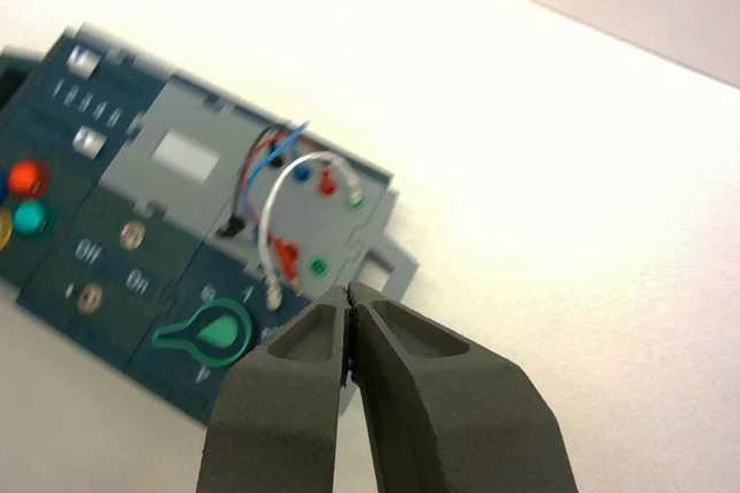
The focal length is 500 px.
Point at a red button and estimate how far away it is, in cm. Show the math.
Pixel: (30, 173)
Endpoints: (10, 174), (47, 183)
Span in the image = √((47 - 10)² + (183 - 174)²) = 38 px
True span ≈ 2.8 cm
Depth = focal length · true span / span in the image = 500 · 2.8 / 38 = 36.8 cm
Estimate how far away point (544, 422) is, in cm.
7.1
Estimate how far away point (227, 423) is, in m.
0.070
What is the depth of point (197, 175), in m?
0.383
